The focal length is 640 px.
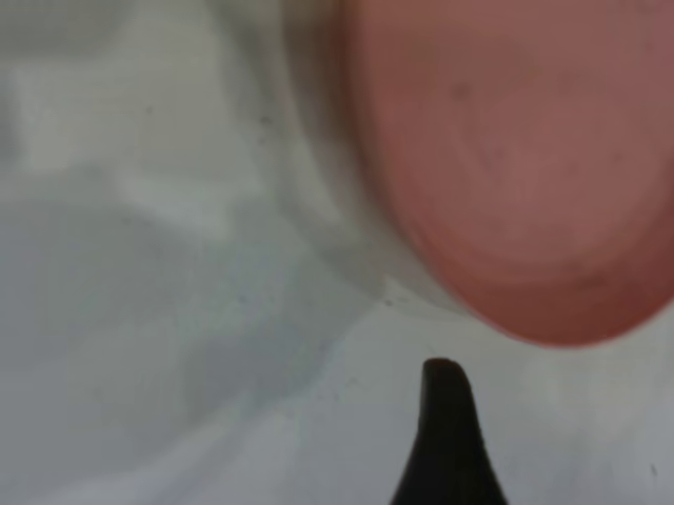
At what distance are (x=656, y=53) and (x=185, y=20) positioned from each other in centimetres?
19.6

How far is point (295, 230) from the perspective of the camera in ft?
0.701

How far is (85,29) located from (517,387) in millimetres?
216

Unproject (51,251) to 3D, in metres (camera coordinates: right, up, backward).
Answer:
(-0.081, 0.002, -0.179)

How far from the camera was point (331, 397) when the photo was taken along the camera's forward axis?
233 millimetres

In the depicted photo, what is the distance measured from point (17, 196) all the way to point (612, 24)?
22.3 centimetres

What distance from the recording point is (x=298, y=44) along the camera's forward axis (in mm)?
201

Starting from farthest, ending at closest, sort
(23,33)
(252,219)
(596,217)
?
(596,217)
(252,219)
(23,33)

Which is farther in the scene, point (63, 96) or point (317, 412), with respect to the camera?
point (317, 412)

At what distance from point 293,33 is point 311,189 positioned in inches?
1.92

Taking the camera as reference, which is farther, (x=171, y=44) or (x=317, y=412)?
(x=317, y=412)

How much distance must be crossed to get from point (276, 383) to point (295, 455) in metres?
0.029

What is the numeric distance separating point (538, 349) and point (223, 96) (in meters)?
0.177

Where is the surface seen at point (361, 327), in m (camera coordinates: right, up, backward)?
(0.006, -0.025, -0.234)

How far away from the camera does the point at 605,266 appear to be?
0.909ft

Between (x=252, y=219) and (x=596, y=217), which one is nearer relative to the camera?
(x=252, y=219)

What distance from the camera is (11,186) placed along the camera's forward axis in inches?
6.74

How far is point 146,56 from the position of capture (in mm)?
182

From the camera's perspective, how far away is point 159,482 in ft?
0.678

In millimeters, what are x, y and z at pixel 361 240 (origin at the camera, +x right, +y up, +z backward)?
(6, 7, -227)

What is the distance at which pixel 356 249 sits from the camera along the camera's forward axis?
8.92 inches

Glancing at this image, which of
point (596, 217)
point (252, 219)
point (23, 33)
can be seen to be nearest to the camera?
point (23, 33)

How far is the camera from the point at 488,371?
0.271 meters
